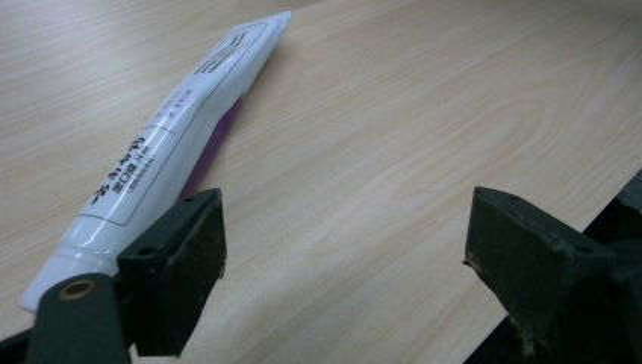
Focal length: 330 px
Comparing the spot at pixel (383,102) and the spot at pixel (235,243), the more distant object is the spot at pixel (383,102).
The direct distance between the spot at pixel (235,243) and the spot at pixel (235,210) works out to 1.6 cm.
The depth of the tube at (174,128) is 14.1 cm.
